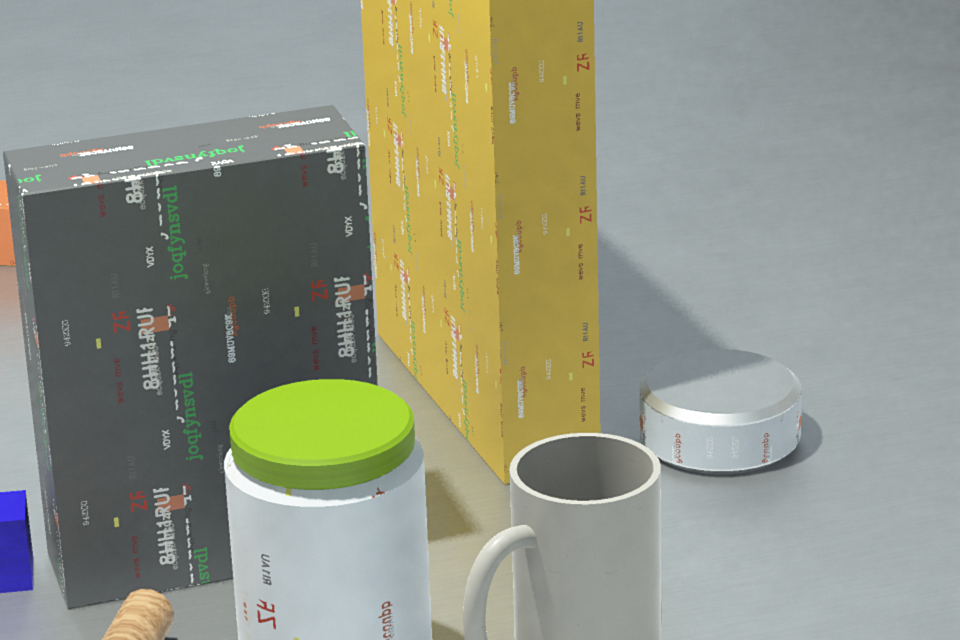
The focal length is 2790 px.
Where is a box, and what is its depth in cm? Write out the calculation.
Position in the image: (178, 324)
Opposite edges: (181, 126), (231, 578)
Apparent size = √((231 - 181)² + (578 - 126)²) = 455 px
True size ≈ 22.4 cm
Distance = focal length · true size / apparent size = 2790 · 22.4 / 455 = 137.4 cm
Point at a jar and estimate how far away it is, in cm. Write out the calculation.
Position in the image: (328, 515)
Opposite edges: (228, 516), (425, 507)
Apparent size = √((425 - 228)² + (516 - 507)²) = 197 px
True size ≈ 8.7 cm
Distance = focal length · true size / apparent size = 2790 · 8.7 / 197 = 123.2 cm
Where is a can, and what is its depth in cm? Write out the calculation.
Position in the image: (720, 411)
Opposite edges: (640, 411), (800, 411)
Apparent size = 800 - 640 = 160 px
True size ≈ 8.3 cm
Distance = focal length · true size / apparent size = 2790 · 8.3 / 160 = 144.7 cm
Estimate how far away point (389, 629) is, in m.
1.240
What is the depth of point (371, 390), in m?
1.258
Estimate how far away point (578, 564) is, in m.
1.199
